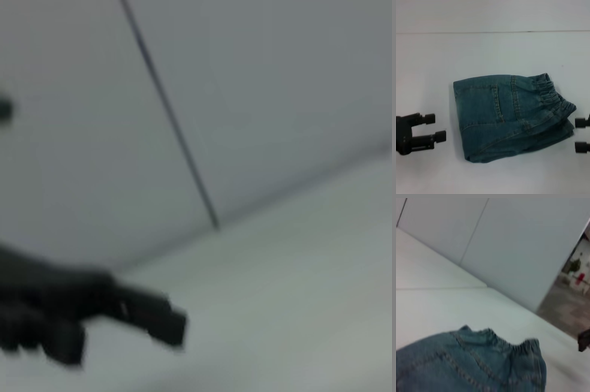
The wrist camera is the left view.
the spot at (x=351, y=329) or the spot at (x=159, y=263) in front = spot at (x=351, y=329)
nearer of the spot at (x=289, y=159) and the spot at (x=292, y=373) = spot at (x=292, y=373)
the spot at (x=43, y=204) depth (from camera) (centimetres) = 86.1
